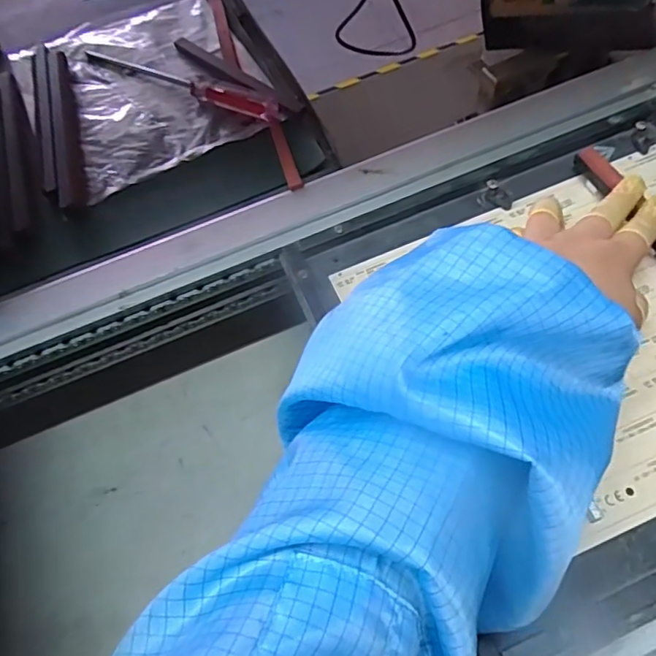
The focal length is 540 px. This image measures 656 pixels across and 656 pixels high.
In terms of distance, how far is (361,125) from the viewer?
0.59m

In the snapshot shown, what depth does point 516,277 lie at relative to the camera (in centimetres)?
20.3

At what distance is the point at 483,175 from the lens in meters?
0.39

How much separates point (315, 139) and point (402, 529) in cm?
33.7

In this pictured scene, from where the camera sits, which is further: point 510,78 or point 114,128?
point 510,78

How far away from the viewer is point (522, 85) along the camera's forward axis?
0.54m

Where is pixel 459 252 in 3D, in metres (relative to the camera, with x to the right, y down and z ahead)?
(0.052, -0.030, 0.214)

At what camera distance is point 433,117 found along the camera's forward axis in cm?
61.7

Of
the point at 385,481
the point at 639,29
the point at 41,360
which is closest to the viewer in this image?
the point at 385,481

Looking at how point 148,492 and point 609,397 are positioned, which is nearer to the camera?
point 609,397

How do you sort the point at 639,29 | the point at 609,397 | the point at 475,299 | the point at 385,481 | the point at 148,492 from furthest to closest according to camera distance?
the point at 639,29 > the point at 148,492 > the point at 609,397 > the point at 475,299 > the point at 385,481

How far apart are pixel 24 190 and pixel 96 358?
14.8 cm

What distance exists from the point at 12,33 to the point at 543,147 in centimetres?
53.2

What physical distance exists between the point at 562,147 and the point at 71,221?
371 mm

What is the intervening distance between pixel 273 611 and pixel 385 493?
47 mm

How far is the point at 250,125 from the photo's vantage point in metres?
0.44

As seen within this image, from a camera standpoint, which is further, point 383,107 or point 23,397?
point 383,107

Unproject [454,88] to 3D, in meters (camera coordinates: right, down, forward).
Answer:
(0.144, -0.274, 0.616)

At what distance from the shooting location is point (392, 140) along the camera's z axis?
0.61m

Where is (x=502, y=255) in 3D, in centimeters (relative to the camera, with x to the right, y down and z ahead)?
(6.8, -2.8, 20.9)

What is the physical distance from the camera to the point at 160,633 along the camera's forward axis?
0.545 feet

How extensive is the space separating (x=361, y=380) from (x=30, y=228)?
329 mm

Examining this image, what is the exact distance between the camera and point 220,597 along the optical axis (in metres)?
0.17
